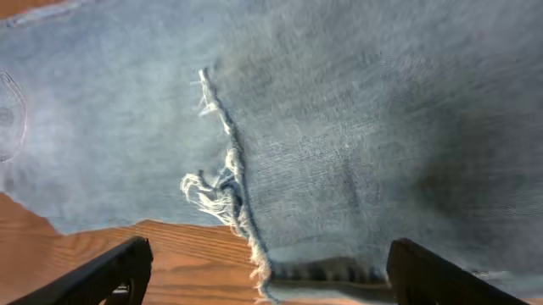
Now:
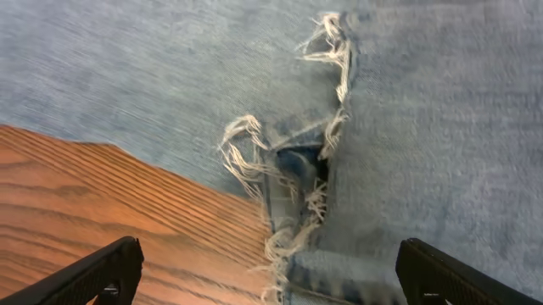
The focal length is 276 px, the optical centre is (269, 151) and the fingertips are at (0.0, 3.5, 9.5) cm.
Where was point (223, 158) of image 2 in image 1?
[196, 204]
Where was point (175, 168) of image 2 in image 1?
[183, 221]
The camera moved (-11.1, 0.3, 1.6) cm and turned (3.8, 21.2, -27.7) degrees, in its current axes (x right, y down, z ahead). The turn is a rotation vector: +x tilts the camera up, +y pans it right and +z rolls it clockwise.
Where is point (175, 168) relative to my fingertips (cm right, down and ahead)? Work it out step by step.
Match in image 1: (183, 221)
Lens distortion: small
Without the rotation = (183, 221) rotated by (-3.8, -21.2, 27.7) degrees = (14, 170)
Shift in x = 14 - 175 = -161 px
Pixels from centre = 14 - 269 = -255 px
Depth = (focal length * move right - pixels from centre * move ahead) / shift = (276 * (-11.1) - (-255) * 1.6) / (-161) = (-3063.6 - (-408)) / (-161) = -2655.6 / (-161) = 16.5 cm
Right of the camera = (x - centre x) * depth / focal length = (175 - 269) * 16.5 / 276 = -5.6 cm
Down from the camera = (y - centre y) * depth / focal length = (168 - 151) * 16.5 / 276 = 1.0 cm
Offset = (right, down, depth) - fingertips = (-5.6, 1.0, 16.5) - (0.0, 3.5, 9.5) = (-5.6, -2.5, 7.0) cm
Between the fingers? no
